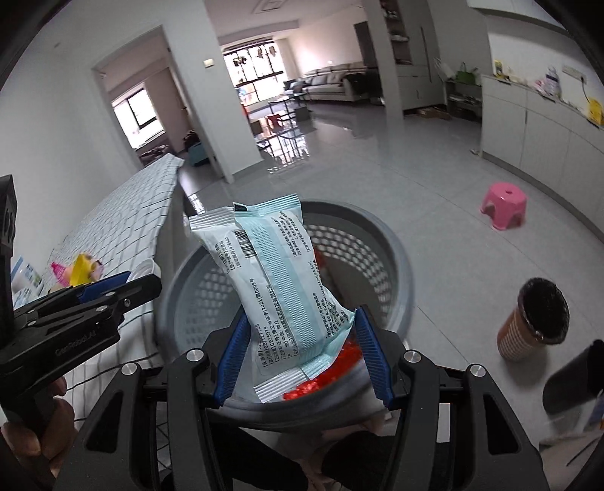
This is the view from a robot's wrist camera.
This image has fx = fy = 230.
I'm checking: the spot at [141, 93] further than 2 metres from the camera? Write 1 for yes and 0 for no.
1
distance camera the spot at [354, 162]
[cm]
193.5
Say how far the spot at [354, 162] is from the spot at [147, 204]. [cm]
186.9
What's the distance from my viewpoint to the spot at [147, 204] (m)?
0.424
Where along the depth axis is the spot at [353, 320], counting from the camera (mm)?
118
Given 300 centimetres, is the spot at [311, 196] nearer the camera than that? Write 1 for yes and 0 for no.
1
